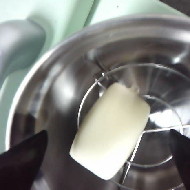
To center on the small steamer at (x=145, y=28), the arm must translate right.
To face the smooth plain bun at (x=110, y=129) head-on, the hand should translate 0.1 centimeters right and 1.0 centimeters up.
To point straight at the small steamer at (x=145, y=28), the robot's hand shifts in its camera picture up.
